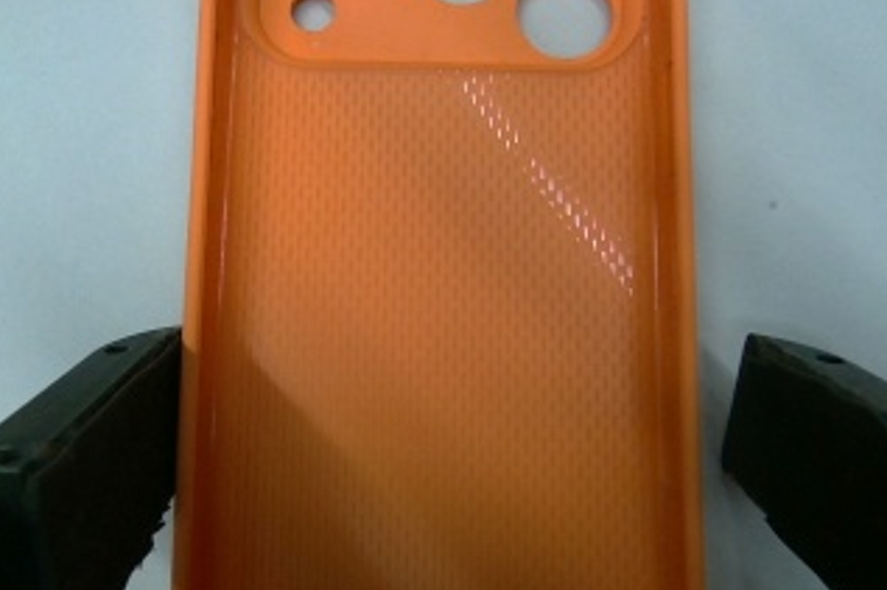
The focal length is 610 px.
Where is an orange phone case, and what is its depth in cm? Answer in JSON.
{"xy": [440, 339], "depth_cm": 8.6}
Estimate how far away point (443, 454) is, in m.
0.08
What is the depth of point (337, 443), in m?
0.09
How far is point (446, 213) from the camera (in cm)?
8.8
